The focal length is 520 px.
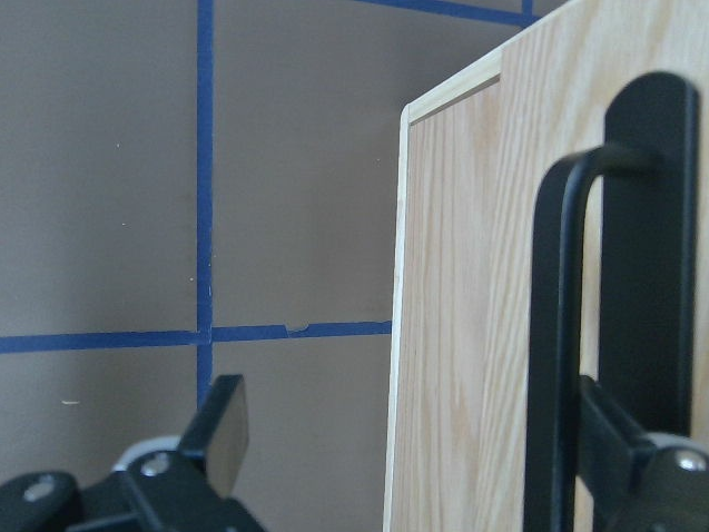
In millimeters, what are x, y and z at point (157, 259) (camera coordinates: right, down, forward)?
(-126, -4, 335)

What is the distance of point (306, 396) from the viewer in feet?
1.210

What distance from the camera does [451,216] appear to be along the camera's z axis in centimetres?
29.6

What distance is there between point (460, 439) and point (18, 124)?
0.312 meters

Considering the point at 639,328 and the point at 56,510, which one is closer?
the point at 56,510

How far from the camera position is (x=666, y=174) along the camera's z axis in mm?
148

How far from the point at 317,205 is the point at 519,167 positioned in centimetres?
16.3

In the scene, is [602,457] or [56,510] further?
[602,457]

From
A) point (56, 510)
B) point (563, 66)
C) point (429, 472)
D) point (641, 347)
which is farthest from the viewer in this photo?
point (429, 472)

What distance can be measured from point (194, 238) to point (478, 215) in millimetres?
183

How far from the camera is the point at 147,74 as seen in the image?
326 mm

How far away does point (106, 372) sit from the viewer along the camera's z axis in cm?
33.1

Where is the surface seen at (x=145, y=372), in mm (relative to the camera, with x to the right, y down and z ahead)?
(-135, 68, 338)

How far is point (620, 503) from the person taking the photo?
0.346 feet

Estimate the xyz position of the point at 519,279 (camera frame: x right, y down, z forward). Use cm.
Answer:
(7.4, 0.6, 23.2)

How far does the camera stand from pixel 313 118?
35.7 cm

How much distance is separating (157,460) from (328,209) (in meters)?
0.275

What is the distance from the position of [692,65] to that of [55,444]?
0.375 m

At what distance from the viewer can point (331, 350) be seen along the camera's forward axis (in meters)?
0.372

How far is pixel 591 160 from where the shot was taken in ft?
0.449

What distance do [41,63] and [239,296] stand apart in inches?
7.17

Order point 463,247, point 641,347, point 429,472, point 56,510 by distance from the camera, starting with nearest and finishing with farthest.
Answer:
1. point 56,510
2. point 641,347
3. point 463,247
4. point 429,472
